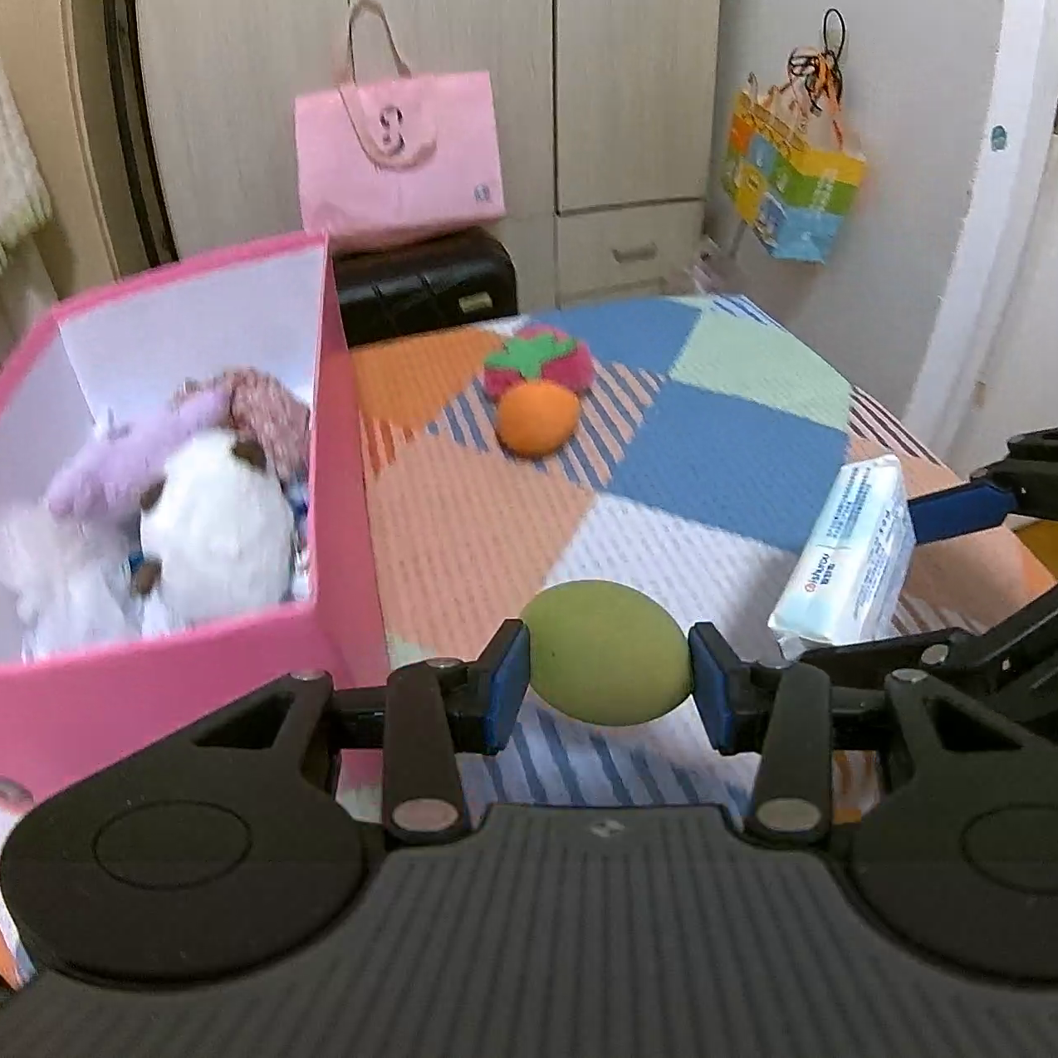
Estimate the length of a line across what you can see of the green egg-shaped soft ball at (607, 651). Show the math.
Real span ~ 4.0 cm
Endpoints: (598, 579), (617, 725)
Span in pixels = sqrt((617 - 598)**2 + (725 - 579)**2) = 147 px
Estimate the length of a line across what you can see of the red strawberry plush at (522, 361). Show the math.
Real span ~ 6.4 cm
Endpoints: (484, 365), (591, 356)
Span in pixels = sqrt((591 - 484)**2 + (365 - 356)**2) = 107 px
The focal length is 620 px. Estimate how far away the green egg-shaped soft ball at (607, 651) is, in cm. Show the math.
Depth = focal length * real span / span in pixels = 620 * 4.0 / 147 = 16.9 cm
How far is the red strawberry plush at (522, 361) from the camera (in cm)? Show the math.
Depth = focal length * real span / span in pixels = 620 * 6.4 / 107 = 37.1 cm
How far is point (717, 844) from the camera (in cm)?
5.3
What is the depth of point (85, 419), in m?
0.311
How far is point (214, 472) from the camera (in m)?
0.211
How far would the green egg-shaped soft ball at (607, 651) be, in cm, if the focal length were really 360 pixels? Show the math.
Depth = focal length * real span / span in pixels = 360 * 4.0 / 147 = 9.8 cm
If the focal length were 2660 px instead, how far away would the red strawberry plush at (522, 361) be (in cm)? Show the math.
Depth = focal length * real span / span in pixels = 2660 * 6.4 / 107 = 159.1 cm
